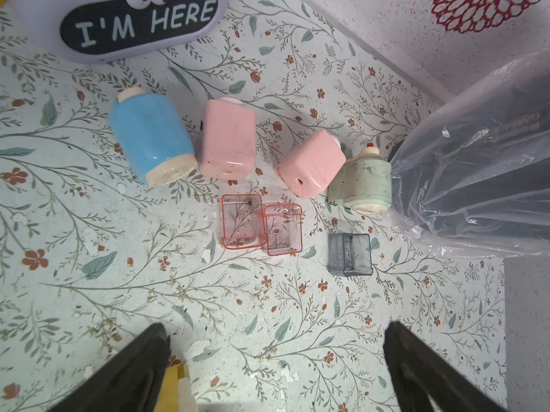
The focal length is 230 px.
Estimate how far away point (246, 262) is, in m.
0.294
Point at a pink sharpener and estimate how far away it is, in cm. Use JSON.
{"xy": [227, 139], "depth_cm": 22.2}
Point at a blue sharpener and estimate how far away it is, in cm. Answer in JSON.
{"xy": [152, 137], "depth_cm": 19.0}
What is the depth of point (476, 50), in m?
0.443
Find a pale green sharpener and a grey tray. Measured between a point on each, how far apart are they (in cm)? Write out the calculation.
Pale green sharpener: at (361, 182), depth: about 30.3 cm
Grey tray: at (349, 254), depth: about 34.5 cm
Gap in the image plane: about 9.8 cm
Depth gap = 34.5 - 30.3 = 4.2 cm
Total distance = sqrt(gap in the image plane^2 + depth gap^2) = sqrt(9.8^2 + 4.2^2) = 10.7 cm
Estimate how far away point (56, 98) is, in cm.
23.3
